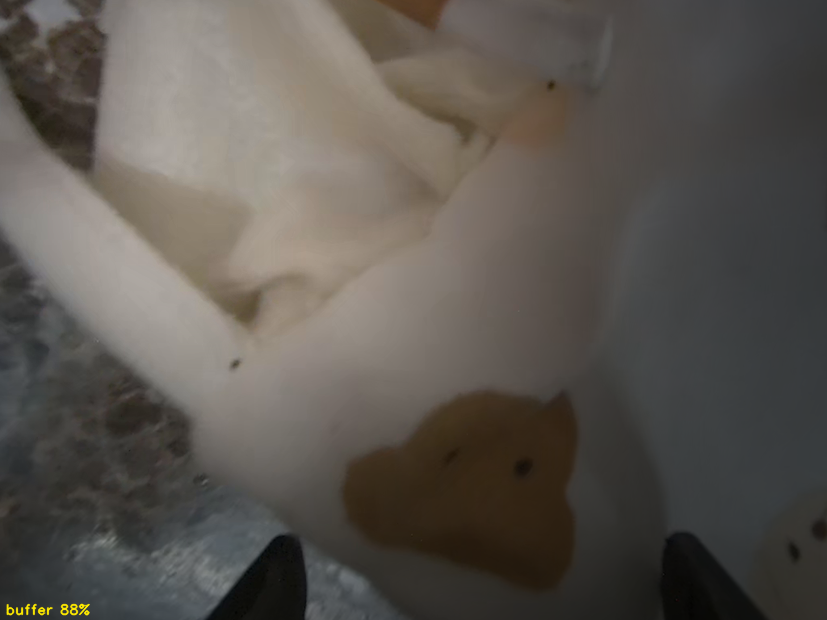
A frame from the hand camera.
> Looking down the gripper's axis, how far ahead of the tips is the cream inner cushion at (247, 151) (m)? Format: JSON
{"result_m": 0.031}
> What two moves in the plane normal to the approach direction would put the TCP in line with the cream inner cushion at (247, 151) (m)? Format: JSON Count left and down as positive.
{"left_m": 0.041, "down_m": -0.060}
